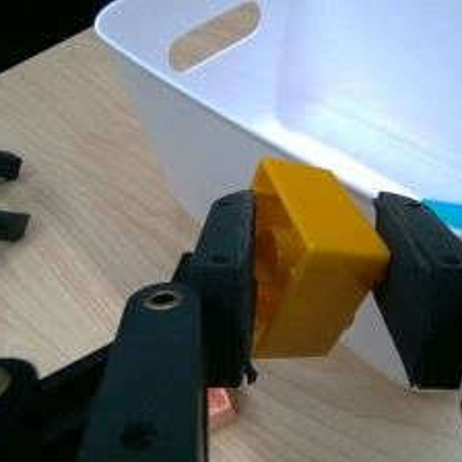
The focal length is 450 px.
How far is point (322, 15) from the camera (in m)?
0.340
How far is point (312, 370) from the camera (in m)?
0.253
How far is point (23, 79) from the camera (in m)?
0.510
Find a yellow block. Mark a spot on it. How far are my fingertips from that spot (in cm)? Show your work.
Where the fingertips would meet: at (314, 240), depth ~ 11.2 cm
Yellow block: at (320, 258), depth ~ 8.9 cm
Ahead = object depth - fingertip depth = 8.9 - 11.2 = -2.3 cm
Right of the fingertips ~ -0.1 cm
Down from the fingertips ~ 0.2 cm
Distance = sqrt(ahead**2 + right**2 + down**2) = sqrt((-2.3)**2 + (-0.1)**2 + 0.2**2) = 2.3 cm
